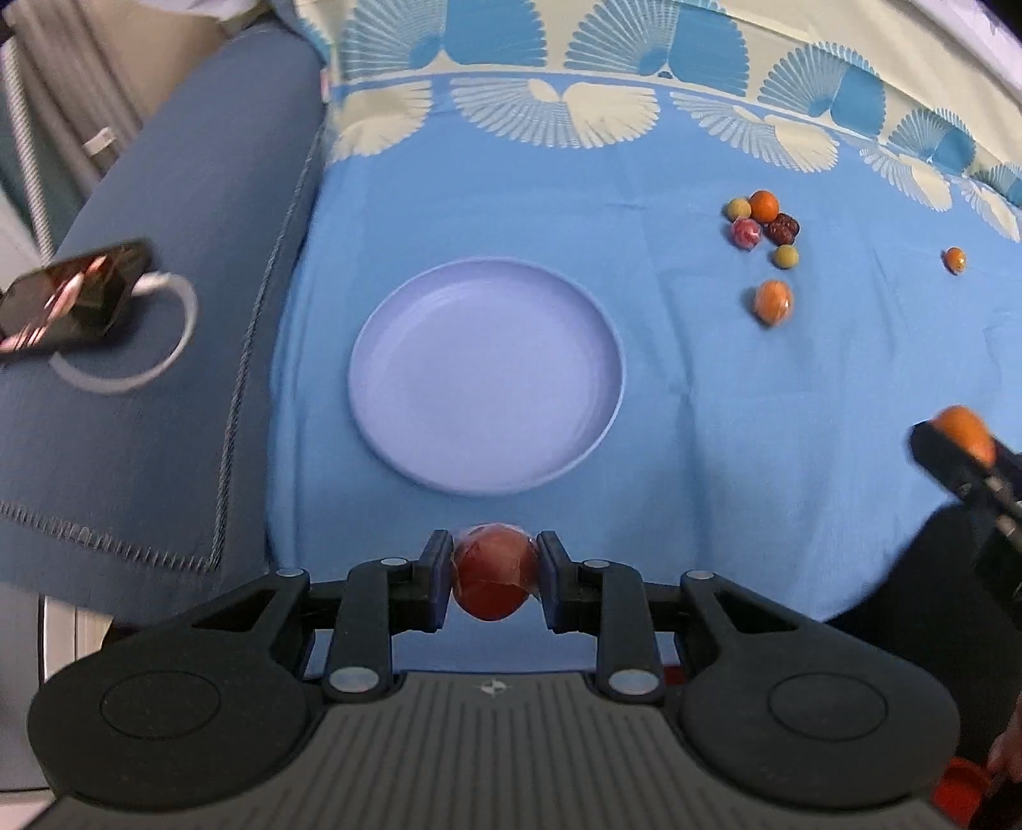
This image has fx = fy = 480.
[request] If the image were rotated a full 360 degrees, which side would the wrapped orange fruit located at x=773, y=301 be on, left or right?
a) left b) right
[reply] b) right
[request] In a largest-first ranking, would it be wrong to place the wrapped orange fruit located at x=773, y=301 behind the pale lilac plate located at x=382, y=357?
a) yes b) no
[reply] b) no
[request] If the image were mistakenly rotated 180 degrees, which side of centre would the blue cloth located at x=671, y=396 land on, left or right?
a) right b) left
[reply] b) left
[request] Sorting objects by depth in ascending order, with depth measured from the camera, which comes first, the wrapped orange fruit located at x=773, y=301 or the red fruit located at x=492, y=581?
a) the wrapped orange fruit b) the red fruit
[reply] b) the red fruit
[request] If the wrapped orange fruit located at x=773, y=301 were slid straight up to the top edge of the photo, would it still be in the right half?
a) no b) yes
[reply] b) yes
